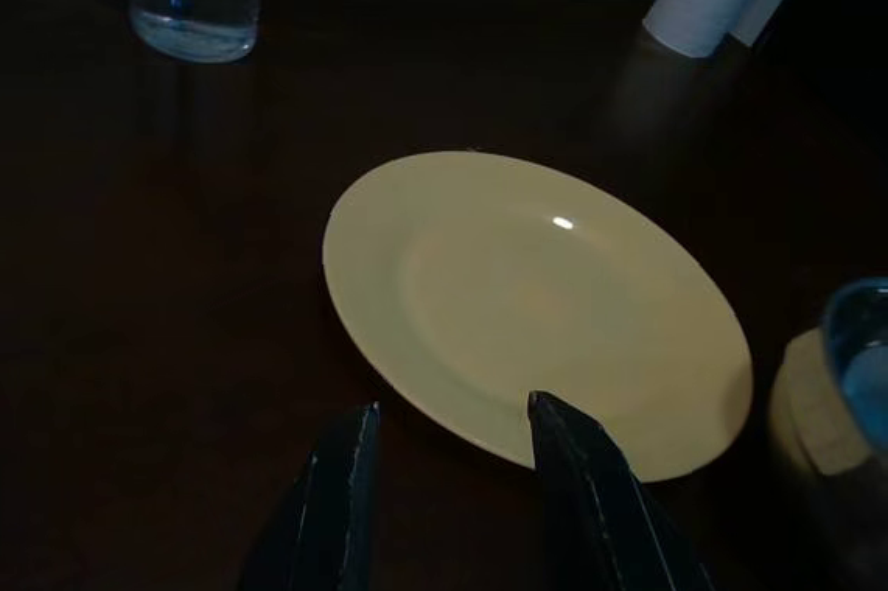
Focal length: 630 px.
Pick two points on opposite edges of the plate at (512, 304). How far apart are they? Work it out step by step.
Actual span ≈ 19.1 cm
Edge pixels: (331, 214), (744, 421)
Span in the image = √((744 − 331)² + (421 − 214)²) = 462 px
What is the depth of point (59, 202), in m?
0.260
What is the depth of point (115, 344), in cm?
22.1
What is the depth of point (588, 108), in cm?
45.0
